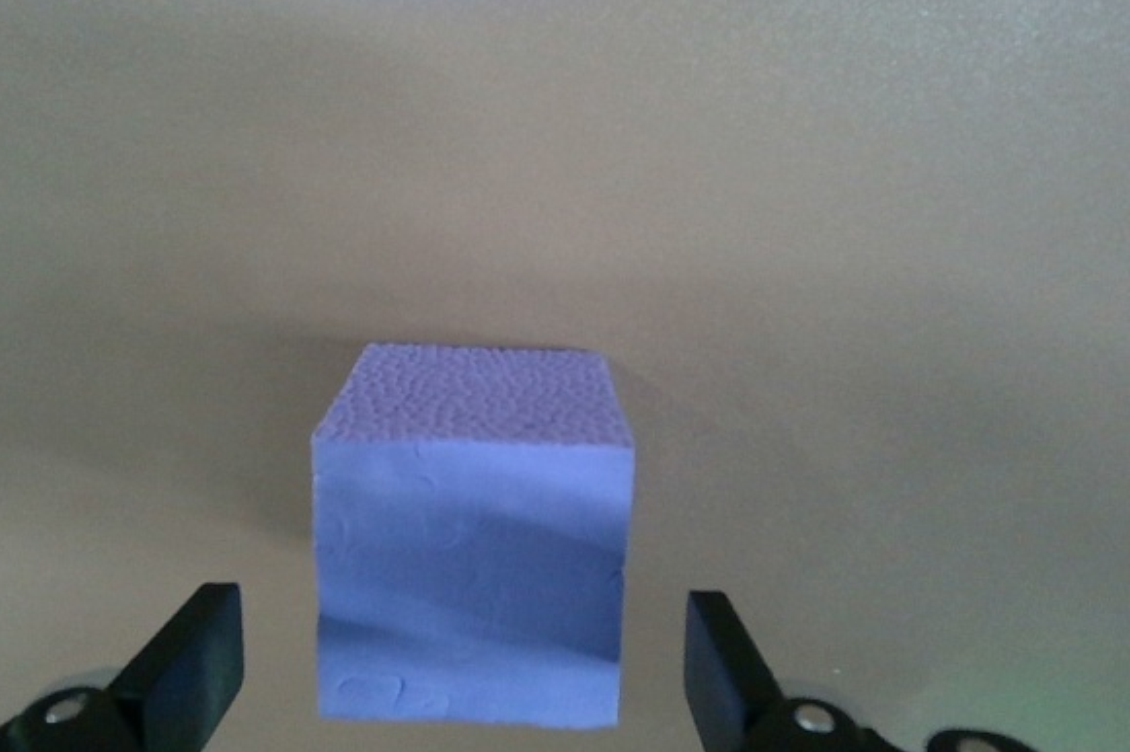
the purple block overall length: 8.1 centimetres
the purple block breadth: 5.7 centimetres
